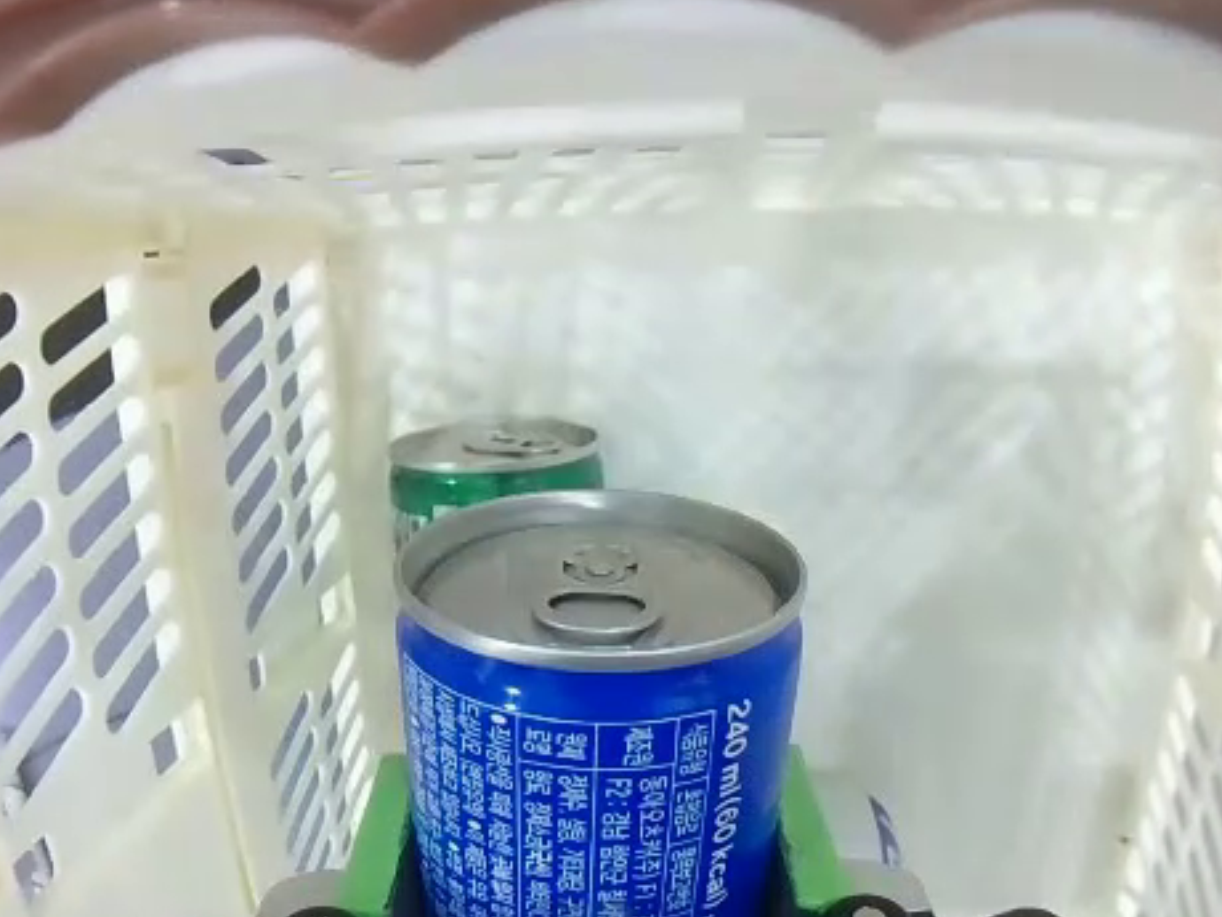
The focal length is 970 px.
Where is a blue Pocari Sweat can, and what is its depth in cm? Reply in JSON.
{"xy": [599, 639], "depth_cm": 10.8}
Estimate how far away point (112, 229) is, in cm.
15.3
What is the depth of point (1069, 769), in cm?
24.9
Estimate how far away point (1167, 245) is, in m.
0.201
